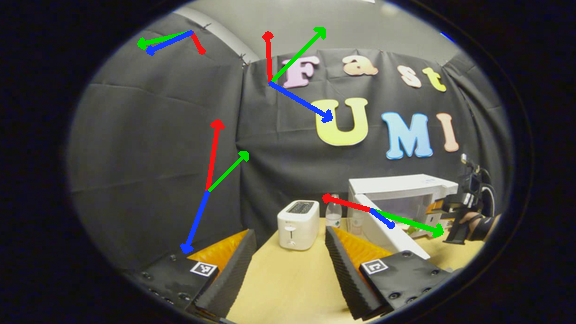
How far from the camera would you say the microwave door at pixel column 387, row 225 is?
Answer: Roughly 22.6 cm.
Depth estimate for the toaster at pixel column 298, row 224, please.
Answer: Roughly 49.3 cm.
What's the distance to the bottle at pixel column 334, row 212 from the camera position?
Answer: Roughly 58.1 cm.
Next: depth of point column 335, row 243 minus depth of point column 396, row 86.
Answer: Roughly -64.1 cm.
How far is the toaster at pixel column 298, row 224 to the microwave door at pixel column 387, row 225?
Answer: Roughly 33.2 cm.
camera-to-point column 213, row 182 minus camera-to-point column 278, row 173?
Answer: Roughly -16.9 cm.
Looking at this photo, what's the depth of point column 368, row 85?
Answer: Roughly 81.1 cm.
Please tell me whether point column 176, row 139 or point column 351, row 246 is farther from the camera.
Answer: Point column 176, row 139.
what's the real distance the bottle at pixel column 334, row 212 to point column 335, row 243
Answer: Roughly 52.8 cm.
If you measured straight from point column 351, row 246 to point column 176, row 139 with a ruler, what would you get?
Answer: Roughly 75.0 cm.
